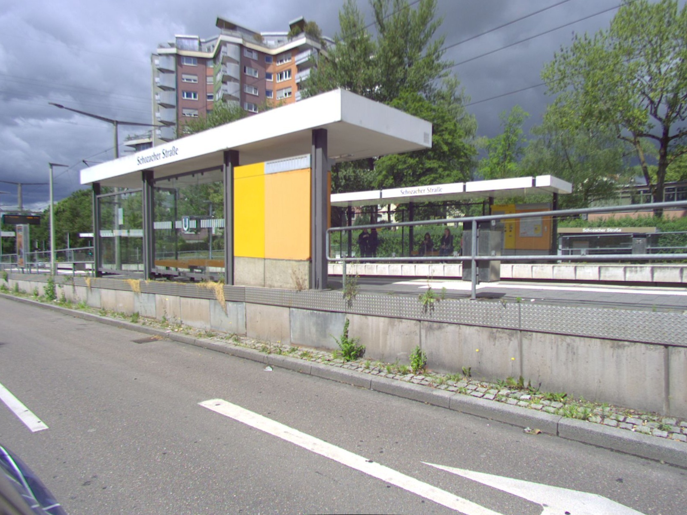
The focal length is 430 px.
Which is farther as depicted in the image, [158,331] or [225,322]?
[158,331]

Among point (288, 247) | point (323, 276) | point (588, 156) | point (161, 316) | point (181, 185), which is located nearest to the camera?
point (323, 276)

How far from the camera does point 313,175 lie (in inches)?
249

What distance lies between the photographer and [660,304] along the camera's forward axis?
374 centimetres

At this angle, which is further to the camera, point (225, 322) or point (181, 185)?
point (181, 185)

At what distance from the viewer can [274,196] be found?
6893 millimetres

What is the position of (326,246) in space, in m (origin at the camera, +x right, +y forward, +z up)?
(-0.25, 6.31, 0.16)

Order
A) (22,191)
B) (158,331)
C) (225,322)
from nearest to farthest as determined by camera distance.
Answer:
(225,322)
(158,331)
(22,191)

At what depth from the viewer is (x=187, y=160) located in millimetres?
8967

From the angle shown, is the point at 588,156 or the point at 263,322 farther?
the point at 588,156

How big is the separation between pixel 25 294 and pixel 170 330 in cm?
1465

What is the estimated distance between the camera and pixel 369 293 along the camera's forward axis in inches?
229

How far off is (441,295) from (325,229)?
6.94 ft

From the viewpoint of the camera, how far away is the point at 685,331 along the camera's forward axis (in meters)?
3.30

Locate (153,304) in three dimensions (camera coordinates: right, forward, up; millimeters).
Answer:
(-4370, 9977, -1039)

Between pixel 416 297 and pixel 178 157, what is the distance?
6.18 m

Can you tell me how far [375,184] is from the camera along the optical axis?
36440 millimetres

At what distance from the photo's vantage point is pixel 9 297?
1829cm

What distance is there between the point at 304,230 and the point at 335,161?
1184 millimetres

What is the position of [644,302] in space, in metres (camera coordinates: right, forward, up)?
(2.72, 3.80, -0.40)

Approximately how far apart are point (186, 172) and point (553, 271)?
406 inches

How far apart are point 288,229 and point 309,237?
19.2 inches

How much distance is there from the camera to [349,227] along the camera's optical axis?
5.85 metres
